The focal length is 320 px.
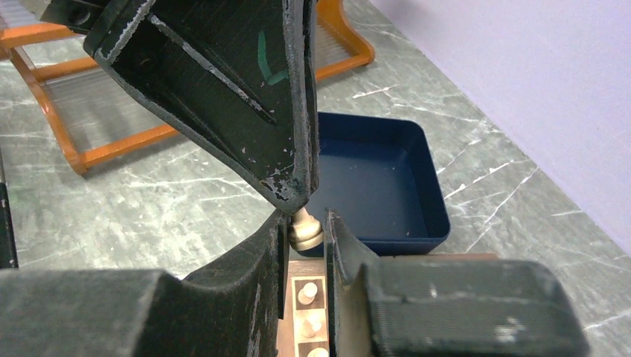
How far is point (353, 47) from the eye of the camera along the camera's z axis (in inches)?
23.87

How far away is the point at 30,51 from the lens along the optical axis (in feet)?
1.582

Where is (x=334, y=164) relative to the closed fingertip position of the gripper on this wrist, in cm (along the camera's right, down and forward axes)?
(2.5, -3.6, 32.0)

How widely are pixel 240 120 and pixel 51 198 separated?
0.384 metres

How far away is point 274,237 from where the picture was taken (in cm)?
10.4

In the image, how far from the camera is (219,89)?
0.112 meters

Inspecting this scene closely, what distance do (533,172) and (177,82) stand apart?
1.944 feet

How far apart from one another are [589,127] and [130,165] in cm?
65.0

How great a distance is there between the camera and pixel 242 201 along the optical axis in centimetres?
41.2

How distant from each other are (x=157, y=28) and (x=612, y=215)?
63.7cm

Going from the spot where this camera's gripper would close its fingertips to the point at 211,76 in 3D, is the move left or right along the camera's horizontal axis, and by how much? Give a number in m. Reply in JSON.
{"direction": "left", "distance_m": 0.032}

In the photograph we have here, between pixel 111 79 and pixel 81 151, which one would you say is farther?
pixel 111 79

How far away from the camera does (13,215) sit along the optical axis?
352 mm

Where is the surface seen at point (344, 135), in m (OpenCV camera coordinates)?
(0.035, -0.062, 0.487)

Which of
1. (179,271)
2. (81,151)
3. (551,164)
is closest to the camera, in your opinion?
(179,271)

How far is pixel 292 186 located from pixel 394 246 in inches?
10.82

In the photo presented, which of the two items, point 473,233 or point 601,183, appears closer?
point 473,233

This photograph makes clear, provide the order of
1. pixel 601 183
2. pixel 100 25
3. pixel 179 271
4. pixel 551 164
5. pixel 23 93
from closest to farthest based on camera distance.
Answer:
pixel 100 25 < pixel 179 271 < pixel 23 93 < pixel 601 183 < pixel 551 164

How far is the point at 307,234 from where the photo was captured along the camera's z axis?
13.0cm

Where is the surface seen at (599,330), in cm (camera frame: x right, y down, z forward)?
(35.3, 19.5, 40.6)

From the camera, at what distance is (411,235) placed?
42.6cm

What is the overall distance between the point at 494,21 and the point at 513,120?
6.82 inches

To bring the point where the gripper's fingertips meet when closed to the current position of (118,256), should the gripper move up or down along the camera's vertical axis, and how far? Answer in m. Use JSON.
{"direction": "down", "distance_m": 0.068}

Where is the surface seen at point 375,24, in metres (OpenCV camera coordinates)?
(0.118, -0.333, 0.700)

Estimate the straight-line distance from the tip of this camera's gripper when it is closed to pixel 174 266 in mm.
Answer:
270

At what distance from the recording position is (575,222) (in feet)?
1.631

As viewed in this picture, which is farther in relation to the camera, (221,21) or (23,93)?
(23,93)
